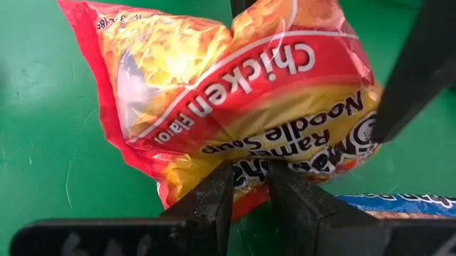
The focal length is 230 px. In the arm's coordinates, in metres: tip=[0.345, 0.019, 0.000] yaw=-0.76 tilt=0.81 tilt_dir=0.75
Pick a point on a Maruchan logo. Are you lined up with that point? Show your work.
Maruchan logo: at (249, 173)
Where the gripper would land if lowered straight down: (251, 170)
Error right in the picture ≈ -0.002 m
Error up in the picture ≈ -0.005 m
Picture right, in the arm's axes = (cos(yaw), sin(yaw)) = (cos(-0.76), sin(-0.76)) = (0.725, -0.689)
Picture up, in the arm's axes = (-sin(yaw), cos(yaw)) = (0.689, 0.725)
Move = error right · picture right + error up · picture up = -0.002 · (0.725, -0.689) + (-0.005) · (0.689, 0.725) = (-0.005, -0.002) m
New position = tip + move = (0.345, 0.019) + (-0.005, -0.002) = (0.340, 0.017) m
Distance to move = √((-0.005)² + (-0.002)²) = 0.005 m
Lined up (within 0.02 m)? 0.005 < 0.02, so yes
